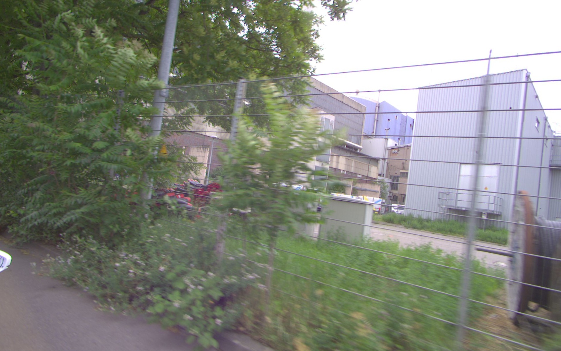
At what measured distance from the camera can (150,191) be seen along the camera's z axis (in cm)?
423

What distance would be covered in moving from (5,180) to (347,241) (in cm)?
691

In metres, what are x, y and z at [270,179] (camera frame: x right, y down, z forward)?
(-0.11, -0.04, 2.62)

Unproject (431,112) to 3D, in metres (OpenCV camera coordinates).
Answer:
(1.25, -0.57, 2.41)

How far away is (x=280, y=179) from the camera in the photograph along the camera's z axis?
258cm

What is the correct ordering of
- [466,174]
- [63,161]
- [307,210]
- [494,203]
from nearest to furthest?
[307,210] → [63,161] → [494,203] → [466,174]

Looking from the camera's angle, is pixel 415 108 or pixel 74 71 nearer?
pixel 415 108

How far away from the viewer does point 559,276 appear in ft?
9.64

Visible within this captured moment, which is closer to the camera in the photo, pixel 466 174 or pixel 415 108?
pixel 415 108

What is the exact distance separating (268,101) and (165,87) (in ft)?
8.91

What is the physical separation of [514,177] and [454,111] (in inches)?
965

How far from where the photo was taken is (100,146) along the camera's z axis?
12.2 feet

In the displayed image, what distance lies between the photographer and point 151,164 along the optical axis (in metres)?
4.04

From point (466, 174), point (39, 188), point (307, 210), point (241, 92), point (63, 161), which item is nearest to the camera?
point (307, 210)

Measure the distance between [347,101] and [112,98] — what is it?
3.82 meters

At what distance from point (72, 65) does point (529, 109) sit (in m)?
5.33

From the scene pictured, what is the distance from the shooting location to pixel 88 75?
4372 mm

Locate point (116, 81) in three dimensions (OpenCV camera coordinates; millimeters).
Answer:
(-2243, -1329, 3917)

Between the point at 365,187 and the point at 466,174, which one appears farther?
the point at 365,187

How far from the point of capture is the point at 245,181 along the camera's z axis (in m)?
3.10

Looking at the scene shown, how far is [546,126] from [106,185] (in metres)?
5.28

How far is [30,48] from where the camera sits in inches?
172

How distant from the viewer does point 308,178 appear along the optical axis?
102 inches
